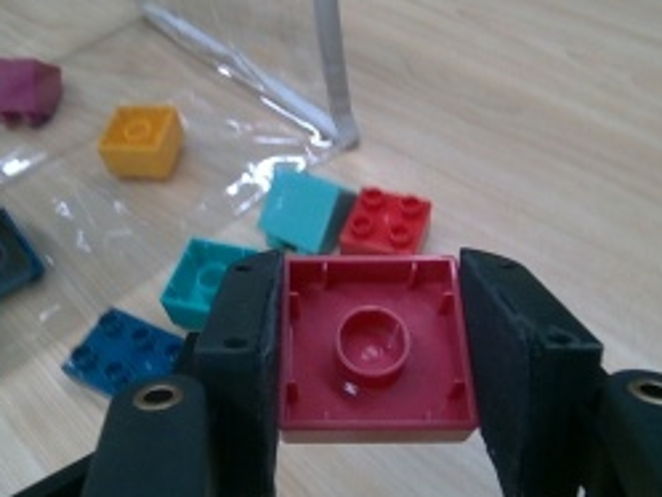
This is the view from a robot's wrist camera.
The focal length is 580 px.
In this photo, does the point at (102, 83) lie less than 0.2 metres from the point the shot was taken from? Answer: no
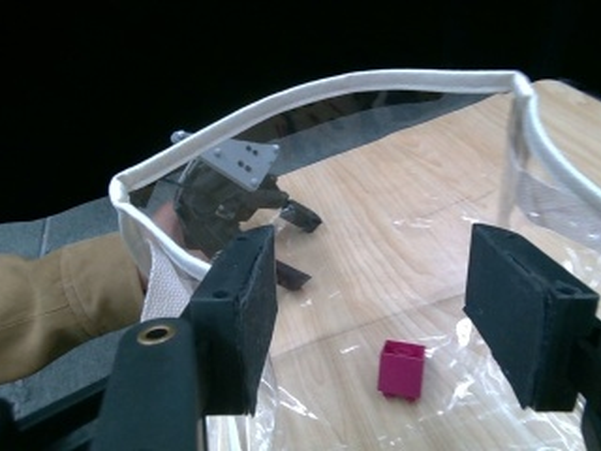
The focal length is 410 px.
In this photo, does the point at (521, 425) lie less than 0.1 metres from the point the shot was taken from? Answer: no
